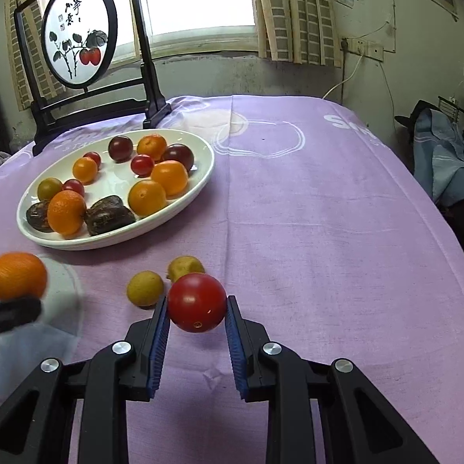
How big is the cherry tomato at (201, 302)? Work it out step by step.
Physical span: about 2.8 cm
Edge pixels: (167, 302), (226, 302)
Span in pixels = 226 - 167 = 59 px
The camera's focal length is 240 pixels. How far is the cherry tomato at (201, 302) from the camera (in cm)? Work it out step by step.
Distance = focal length * physical span / span in pixels = 240 * 2.8 / 59 = 11.4 cm
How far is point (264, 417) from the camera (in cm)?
10.5
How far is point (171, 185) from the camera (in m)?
0.241
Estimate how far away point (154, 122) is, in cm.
45.5
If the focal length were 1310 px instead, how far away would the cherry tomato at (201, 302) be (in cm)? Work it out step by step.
Distance = focal length * physical span / span in pixels = 1310 * 2.8 / 59 = 62.2 cm
